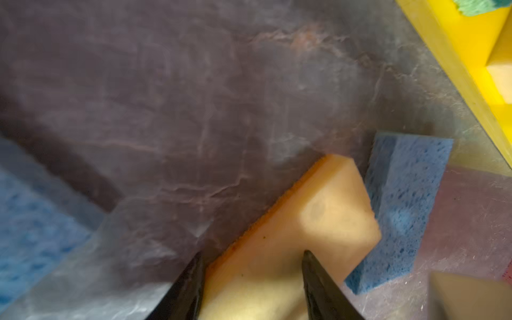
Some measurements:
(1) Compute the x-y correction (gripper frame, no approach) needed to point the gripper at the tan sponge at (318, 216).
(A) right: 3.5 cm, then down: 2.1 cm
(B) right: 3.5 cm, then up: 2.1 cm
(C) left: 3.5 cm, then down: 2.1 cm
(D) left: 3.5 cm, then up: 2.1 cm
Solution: B
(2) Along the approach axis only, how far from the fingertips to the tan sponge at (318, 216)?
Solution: 1.0 cm
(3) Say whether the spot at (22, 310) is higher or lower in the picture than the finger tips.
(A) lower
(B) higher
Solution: A
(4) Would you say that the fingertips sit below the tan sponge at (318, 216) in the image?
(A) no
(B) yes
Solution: B
